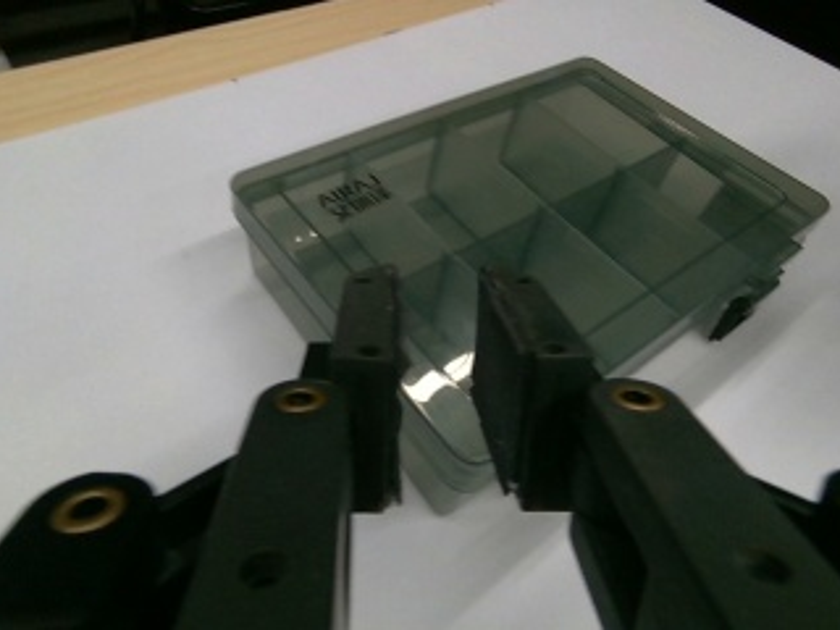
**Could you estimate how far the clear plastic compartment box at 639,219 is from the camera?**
0.242 meters

